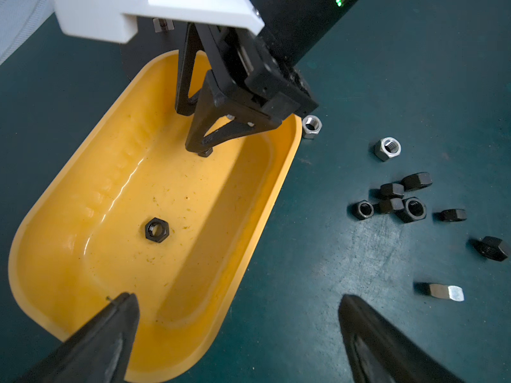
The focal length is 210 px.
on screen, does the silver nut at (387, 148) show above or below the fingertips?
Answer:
above
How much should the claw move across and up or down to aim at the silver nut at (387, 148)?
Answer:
right 18.1 cm, then up 0.9 cm
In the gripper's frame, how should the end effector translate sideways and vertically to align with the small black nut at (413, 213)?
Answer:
right 19.2 cm, then down 4.4 cm
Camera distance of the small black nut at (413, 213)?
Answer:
23.5 cm
